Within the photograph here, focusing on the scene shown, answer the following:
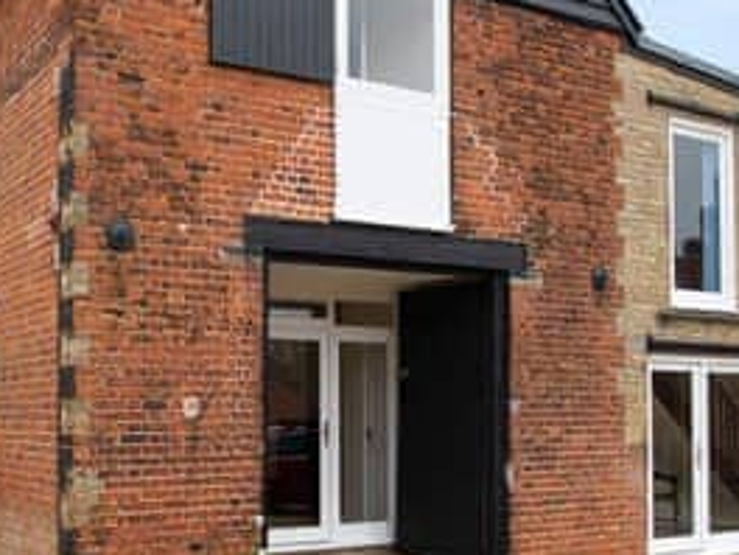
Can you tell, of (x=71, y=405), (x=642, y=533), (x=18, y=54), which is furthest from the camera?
(x=642, y=533)

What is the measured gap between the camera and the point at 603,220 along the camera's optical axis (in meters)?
10.7

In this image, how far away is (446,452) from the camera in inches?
402

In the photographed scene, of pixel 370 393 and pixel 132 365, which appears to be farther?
pixel 370 393

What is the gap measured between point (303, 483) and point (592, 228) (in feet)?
11.6

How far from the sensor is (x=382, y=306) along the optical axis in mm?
11434

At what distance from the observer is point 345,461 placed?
11159 mm

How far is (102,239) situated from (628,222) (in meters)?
5.30

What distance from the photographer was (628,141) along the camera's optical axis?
11073 mm

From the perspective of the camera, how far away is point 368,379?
11.4m

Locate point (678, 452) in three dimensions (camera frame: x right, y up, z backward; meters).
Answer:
(3.00, -1.71, -11.53)

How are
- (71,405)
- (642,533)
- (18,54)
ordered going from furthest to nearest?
1. (642,533)
2. (18,54)
3. (71,405)

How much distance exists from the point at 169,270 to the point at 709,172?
6.33 meters

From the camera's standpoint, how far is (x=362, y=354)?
11.4 m

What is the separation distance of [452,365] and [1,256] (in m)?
3.93

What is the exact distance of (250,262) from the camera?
27.5ft

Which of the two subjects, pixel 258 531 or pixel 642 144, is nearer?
pixel 258 531

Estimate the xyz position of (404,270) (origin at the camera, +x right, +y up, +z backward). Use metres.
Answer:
(0.28, 0.06, -9.69)

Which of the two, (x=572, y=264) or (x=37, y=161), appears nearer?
(x=37, y=161)

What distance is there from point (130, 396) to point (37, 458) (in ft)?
3.36

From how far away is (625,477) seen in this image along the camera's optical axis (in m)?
10.7

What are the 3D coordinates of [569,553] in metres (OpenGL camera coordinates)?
(1.72, -2.38, -10.15)

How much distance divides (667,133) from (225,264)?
5.23 metres
